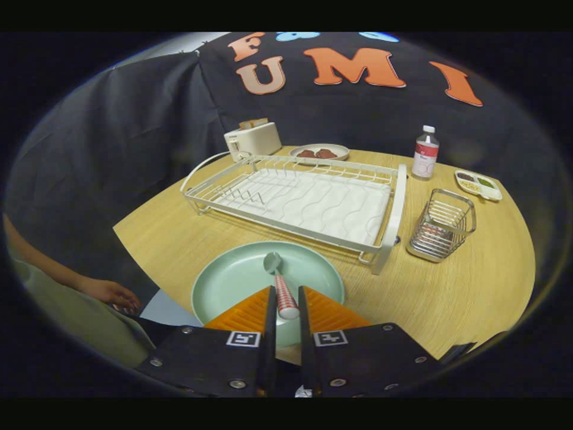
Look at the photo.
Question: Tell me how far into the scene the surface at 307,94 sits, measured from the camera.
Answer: It's about 26.6 in away.

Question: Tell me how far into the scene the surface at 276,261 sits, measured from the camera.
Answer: It's about 10.7 in away.

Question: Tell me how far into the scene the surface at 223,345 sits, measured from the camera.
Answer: It's about 2.4 in away.

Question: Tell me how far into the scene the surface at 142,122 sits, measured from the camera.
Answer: It's about 29.4 in away.

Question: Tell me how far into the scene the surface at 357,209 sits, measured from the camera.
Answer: It's about 14.5 in away.

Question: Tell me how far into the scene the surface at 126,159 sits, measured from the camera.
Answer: It's about 30.0 in away.

